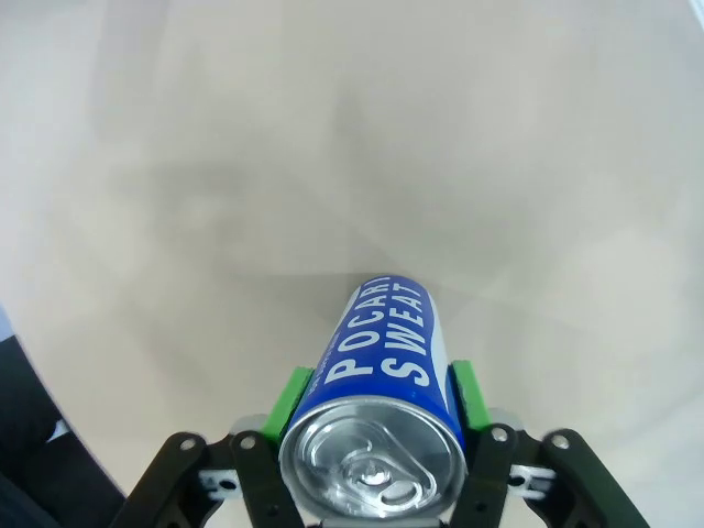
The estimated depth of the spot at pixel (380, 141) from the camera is 0.202 metres.
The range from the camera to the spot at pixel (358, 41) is 0.189 metres.
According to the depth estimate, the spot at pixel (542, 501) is 0.089 metres from the camera.
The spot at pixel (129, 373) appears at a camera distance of 0.250 metres.
